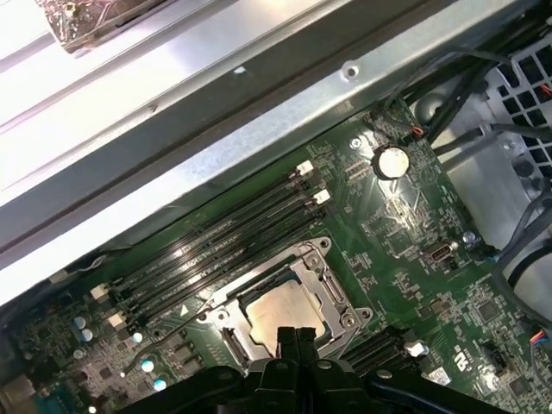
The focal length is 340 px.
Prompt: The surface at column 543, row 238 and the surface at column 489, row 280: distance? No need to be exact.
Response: 2 inches.

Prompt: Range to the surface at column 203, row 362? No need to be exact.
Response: 9 inches.

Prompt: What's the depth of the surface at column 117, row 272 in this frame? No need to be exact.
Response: 9 inches.

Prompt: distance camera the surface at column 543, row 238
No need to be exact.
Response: 10 inches.

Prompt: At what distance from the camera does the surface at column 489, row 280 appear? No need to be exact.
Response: 9 inches.

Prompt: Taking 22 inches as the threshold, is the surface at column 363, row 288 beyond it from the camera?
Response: No.

